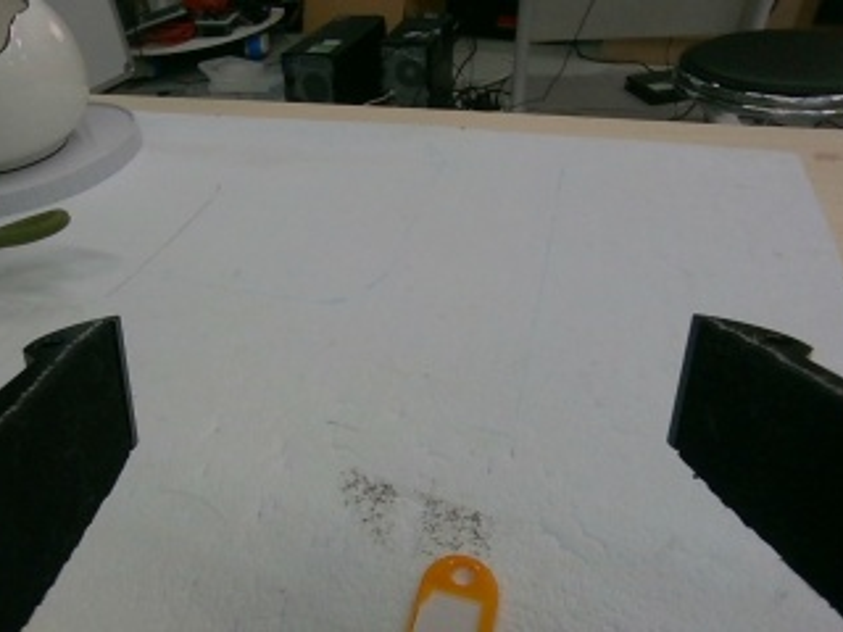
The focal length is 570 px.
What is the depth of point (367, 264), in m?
0.286
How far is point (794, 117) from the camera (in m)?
0.838
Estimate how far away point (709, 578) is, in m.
0.159
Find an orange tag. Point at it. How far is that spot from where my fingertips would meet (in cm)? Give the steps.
Where the fingertips would meet: at (385, 348), depth ≈ 11.2 cm
Orange tag: at (457, 593), depth ≈ 16.1 cm
Forward = object depth - fingertip depth = 16.1 - 11.2 = 4.9 cm
Right of the fingertips ≈ 2.4 cm
Down from the fingertips ≈ 7.2 cm
Total distance = sqrt(forward^2 + right^2 + down^2) = sqrt(4.9^2 + 2.4^2 + 7.2^2) = 9.0 cm
